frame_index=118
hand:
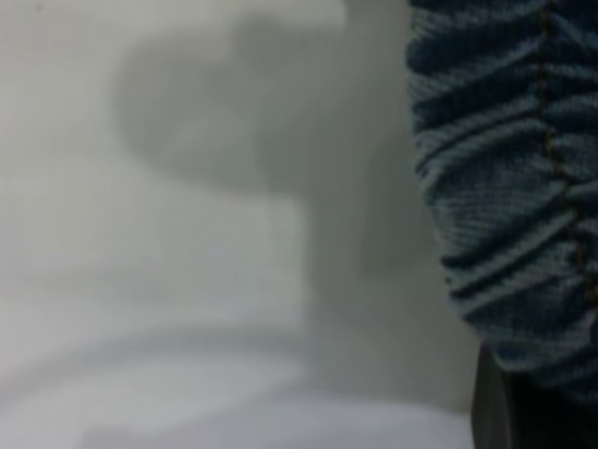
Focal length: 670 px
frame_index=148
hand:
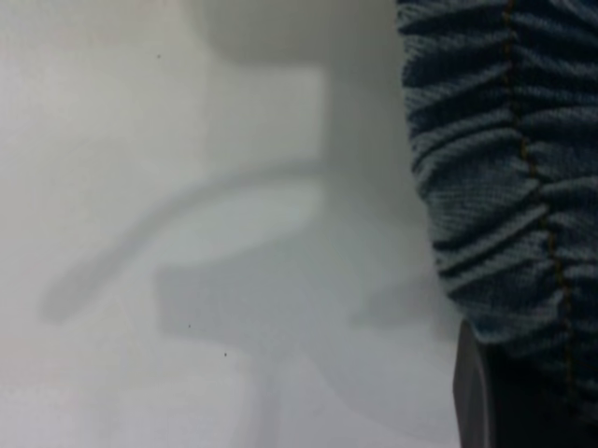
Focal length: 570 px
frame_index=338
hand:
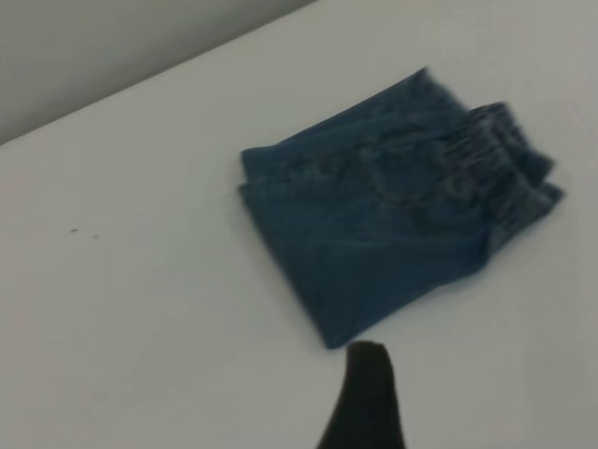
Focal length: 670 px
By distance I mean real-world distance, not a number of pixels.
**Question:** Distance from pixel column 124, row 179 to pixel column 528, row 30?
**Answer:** That's roughly 450 mm.

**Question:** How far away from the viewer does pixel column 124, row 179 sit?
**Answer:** It's about 679 mm away.

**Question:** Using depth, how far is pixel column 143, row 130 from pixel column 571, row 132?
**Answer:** They're about 429 mm apart.

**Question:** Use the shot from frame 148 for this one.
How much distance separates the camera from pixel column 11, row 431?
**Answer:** It's roughly 247 mm from the lens.

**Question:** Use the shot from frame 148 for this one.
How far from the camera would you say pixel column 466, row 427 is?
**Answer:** Looks like 121 mm.

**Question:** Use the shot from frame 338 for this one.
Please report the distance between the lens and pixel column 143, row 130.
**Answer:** Looks like 705 mm.

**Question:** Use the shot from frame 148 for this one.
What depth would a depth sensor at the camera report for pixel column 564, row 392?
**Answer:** It's 101 mm away.

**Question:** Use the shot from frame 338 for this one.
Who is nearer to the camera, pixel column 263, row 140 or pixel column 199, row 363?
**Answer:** pixel column 199, row 363

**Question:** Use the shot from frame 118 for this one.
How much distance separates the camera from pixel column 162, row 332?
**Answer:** It's about 213 mm away.

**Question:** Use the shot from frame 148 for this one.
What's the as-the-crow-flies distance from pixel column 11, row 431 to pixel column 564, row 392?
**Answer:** That's roughly 232 mm.

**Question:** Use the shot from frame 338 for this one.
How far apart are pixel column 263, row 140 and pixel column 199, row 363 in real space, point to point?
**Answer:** Roughly 236 mm in a straight line.

